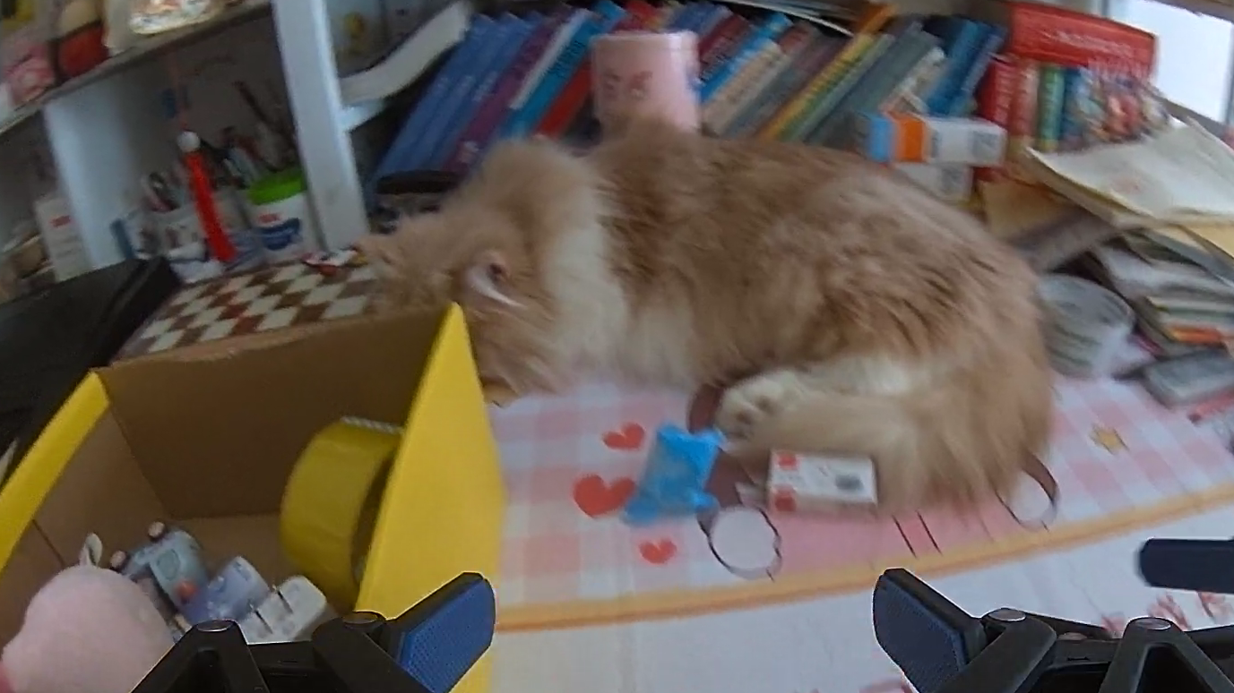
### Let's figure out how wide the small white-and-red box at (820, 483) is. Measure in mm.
Looks like 29 millimeters.

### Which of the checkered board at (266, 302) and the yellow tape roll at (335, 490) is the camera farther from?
The checkered board, it's more distant.

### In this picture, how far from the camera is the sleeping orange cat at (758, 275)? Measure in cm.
Around 37.8 centimeters.

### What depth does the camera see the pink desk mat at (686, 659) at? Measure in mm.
Estimated at 273 millimeters.

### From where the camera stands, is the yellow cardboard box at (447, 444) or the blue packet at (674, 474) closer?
Going with the yellow cardboard box.

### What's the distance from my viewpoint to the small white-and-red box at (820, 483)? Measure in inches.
About 13.3 inches from the camera.

